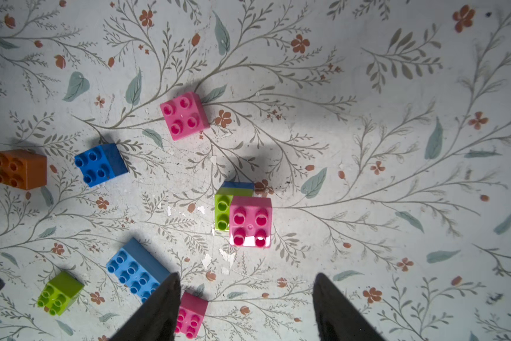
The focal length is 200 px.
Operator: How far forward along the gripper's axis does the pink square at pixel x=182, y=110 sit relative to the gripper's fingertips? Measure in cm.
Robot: Approx. 11.3 cm
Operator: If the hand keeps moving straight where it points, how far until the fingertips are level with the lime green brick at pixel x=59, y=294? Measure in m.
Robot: Approx. 0.080 m
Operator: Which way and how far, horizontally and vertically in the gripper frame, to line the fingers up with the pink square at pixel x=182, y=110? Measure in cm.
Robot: 6.0 cm to the left, 5.6 cm up
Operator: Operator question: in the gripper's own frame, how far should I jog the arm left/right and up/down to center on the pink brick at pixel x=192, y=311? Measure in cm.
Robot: 6.5 cm to the left, 13.9 cm down
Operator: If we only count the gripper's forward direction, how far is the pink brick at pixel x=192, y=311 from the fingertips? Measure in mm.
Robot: Approx. 68 mm
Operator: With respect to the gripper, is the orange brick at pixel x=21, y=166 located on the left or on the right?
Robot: Left
